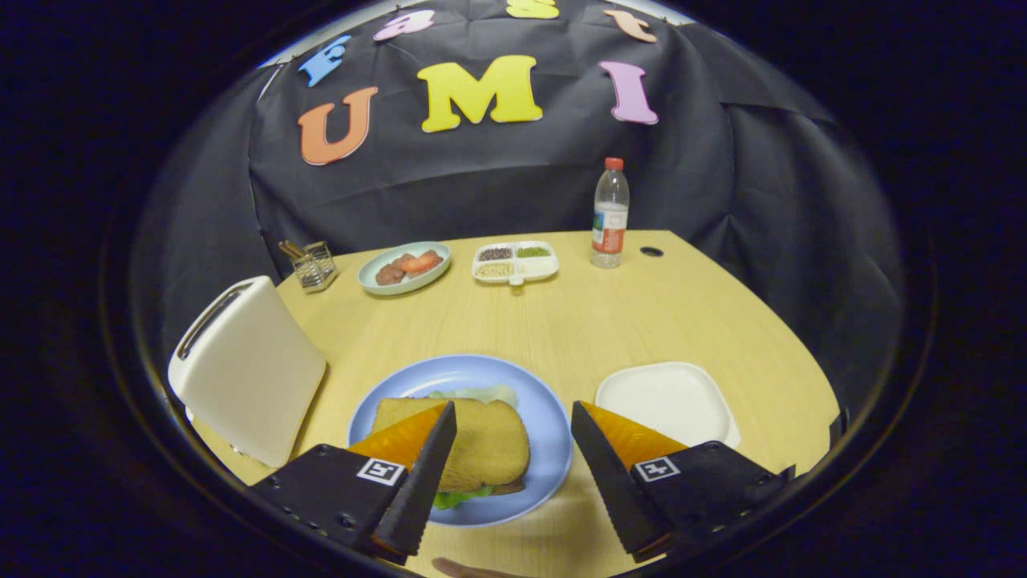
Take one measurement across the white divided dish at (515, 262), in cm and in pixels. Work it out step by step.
Physical size ≈ 16.3 cm
Edges: (472, 267), (558, 261)
Size in pixels = √((558 − 472)² + (267 − 261)²) = 86 px
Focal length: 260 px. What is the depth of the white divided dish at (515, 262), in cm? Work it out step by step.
Distance = focal length × physical size / size in pixels = 260 × 16.3 / 86 = 49.3 cm
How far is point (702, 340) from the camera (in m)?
0.290
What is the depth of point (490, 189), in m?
0.694
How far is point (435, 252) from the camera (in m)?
0.545
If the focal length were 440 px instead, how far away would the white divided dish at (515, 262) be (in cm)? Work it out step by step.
Distance = focal length × physical size / size in pixels = 440 × 16.3 / 86 = 83.4 cm
